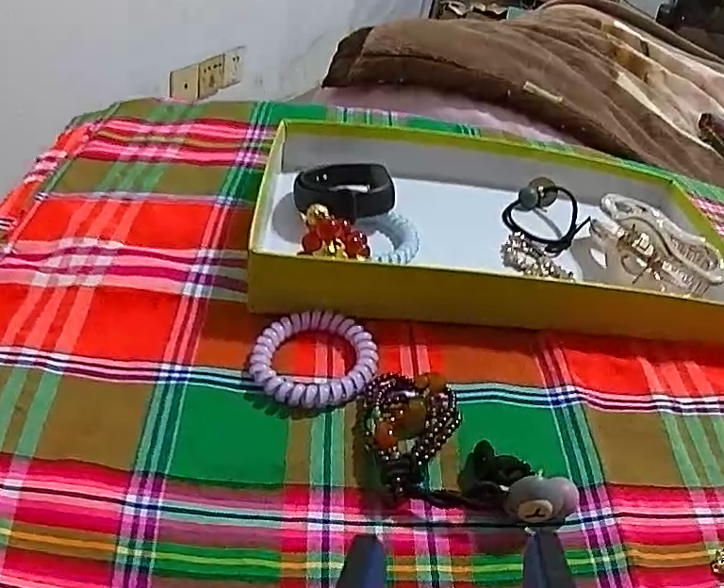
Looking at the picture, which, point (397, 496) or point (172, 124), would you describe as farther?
point (172, 124)

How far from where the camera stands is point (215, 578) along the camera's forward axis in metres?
0.16

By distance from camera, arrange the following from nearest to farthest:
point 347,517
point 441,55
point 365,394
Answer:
point 347,517, point 365,394, point 441,55

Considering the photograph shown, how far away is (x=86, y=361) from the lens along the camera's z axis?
0.744ft

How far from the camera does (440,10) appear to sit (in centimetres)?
225.9

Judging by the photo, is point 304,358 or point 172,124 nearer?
point 304,358

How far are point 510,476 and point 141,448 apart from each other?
0.440ft

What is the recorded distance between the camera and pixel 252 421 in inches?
8.45

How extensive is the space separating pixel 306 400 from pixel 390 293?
0.06 meters

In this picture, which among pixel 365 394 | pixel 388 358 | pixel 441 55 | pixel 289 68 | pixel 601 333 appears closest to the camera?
pixel 365 394

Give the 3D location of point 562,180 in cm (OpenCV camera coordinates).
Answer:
(13.5, -8.2, 38.1)

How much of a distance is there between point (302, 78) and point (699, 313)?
59.87 inches

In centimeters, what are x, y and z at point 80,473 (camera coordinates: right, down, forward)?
(-10.4, 5.9, 18.6)

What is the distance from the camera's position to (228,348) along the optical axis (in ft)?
0.80

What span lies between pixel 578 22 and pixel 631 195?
2.641 feet

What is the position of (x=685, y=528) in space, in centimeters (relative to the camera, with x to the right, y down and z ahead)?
(12.8, 9.0, 19.0)

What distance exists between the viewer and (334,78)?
58.2cm

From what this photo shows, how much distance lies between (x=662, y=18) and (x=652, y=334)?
225.3cm

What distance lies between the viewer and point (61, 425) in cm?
20.1

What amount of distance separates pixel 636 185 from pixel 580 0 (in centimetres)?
150.3

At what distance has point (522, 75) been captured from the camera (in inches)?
21.90

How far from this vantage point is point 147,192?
33.3cm

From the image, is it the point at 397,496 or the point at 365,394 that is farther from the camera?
the point at 365,394
